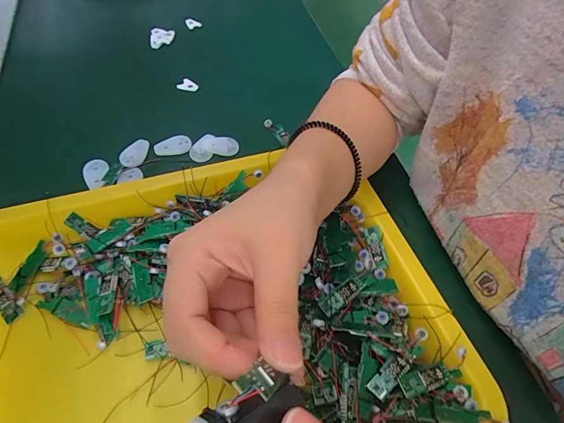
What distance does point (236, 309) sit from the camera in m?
0.20

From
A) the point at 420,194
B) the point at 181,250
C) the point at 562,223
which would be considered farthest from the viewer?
the point at 420,194

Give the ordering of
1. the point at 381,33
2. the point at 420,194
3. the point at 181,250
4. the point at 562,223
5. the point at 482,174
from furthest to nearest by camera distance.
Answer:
the point at 420,194 → the point at 381,33 → the point at 482,174 → the point at 562,223 → the point at 181,250

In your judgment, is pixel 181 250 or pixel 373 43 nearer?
pixel 181 250

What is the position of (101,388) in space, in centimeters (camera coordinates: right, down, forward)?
(-11.7, 11.5, 24.8)

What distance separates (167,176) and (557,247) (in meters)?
0.27

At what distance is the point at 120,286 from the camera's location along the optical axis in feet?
0.91

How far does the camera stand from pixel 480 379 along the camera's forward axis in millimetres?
231

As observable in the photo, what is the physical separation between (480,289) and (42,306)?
0.32m

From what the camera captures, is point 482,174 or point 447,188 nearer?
point 482,174

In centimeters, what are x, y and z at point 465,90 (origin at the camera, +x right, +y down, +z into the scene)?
(12.0, -7.9, 25.1)

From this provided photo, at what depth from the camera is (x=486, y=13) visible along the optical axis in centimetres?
21.8

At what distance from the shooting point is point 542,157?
0.21m

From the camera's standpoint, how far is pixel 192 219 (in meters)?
0.30

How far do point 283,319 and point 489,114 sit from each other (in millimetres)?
181

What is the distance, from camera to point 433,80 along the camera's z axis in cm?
26.7

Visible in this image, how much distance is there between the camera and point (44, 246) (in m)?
0.30

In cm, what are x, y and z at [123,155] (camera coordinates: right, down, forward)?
(-15.2, -5.4, 36.8)

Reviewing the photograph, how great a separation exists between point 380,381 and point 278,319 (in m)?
0.12

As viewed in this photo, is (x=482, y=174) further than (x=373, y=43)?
No

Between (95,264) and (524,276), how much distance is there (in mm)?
293

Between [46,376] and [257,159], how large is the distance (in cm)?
22.1

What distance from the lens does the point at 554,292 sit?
0.22 meters
